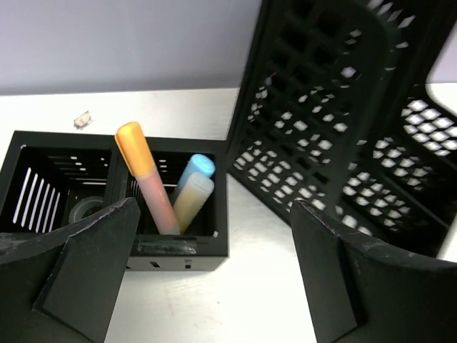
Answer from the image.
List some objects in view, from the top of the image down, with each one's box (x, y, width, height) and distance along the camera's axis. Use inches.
1. black plastic basket: [229, 0, 228, 255]; 7.9 in
2. yellow marker: [115, 122, 65, 112]; 8.5 in
3. blue capped marker: [171, 154, 44, 50]; 9.8 in
4. yellow marker: [173, 172, 41, 61]; 9.6 in

